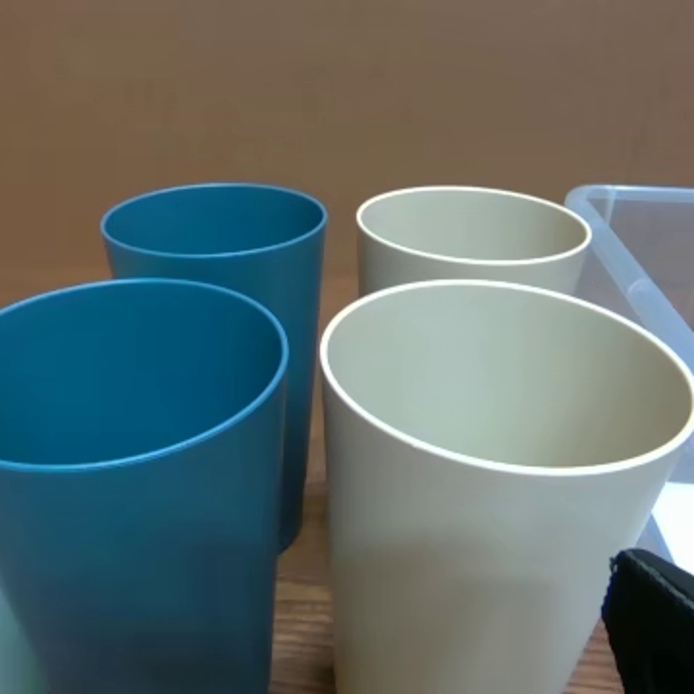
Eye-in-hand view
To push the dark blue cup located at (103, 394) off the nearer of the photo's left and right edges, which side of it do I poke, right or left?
Right.
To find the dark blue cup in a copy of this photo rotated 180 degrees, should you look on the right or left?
Right.
